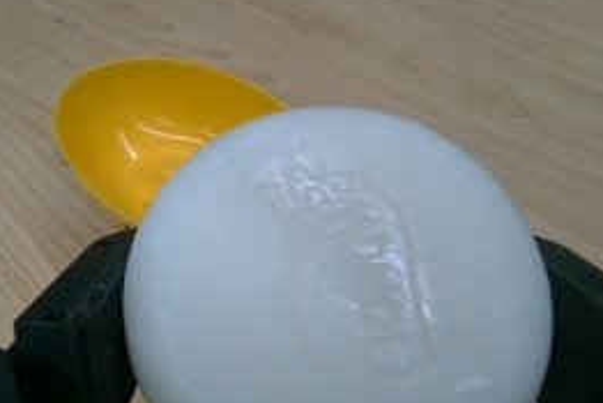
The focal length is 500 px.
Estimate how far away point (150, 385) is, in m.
0.073
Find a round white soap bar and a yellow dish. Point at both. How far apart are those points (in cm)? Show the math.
Round white soap bar: at (339, 307), depth ≈ 7.1 cm
Yellow dish: at (143, 109), depth ≈ 21.9 cm
Offset across the image ≈ 9.6 cm
Depth offset = 21.9 - 7.1 = 14.8 cm
Straight-line distance = √(offset across the image² + depth offset²) = √(9.6² + 14.8²) = 17.6 cm
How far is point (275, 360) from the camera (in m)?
0.069
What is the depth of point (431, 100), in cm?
27.2
